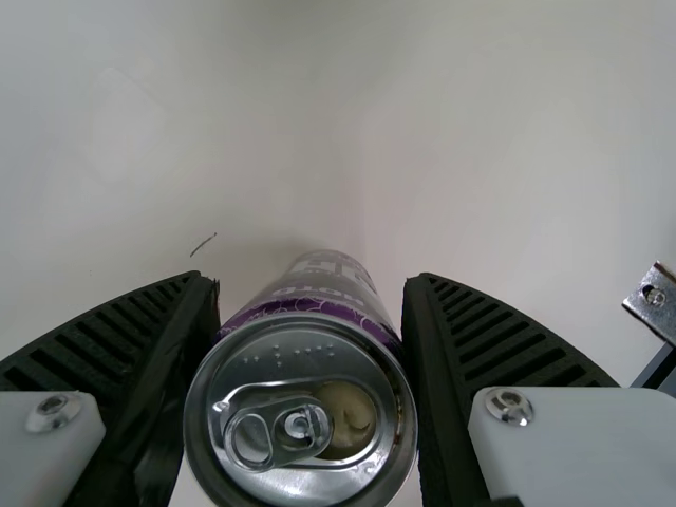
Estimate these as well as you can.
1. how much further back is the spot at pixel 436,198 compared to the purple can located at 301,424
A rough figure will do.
7 inches
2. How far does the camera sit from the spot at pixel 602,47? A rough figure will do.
11 inches
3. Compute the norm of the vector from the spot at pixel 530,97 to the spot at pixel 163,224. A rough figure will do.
10 inches
